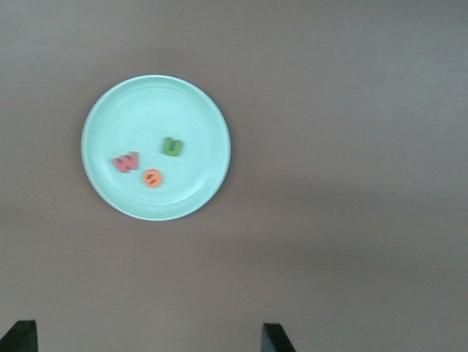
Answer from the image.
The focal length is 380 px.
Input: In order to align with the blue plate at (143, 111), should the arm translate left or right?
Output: left
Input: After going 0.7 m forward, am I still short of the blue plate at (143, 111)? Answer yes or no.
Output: No.
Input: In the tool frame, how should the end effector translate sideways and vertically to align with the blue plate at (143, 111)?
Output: Left 0.033 m, then up 0.128 m.
